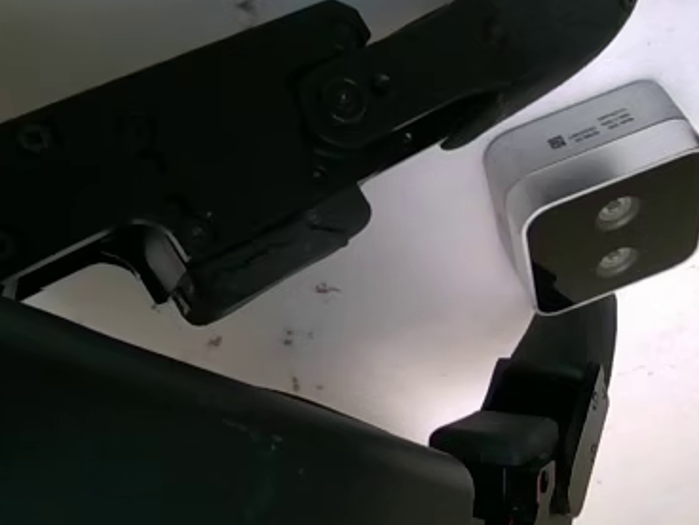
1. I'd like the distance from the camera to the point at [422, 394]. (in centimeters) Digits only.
21
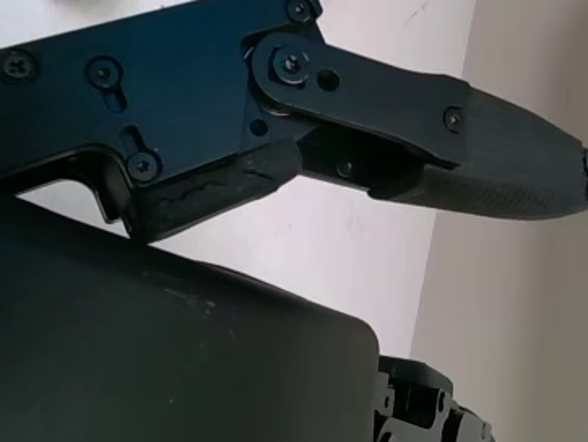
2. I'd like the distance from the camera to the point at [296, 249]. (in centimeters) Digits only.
42
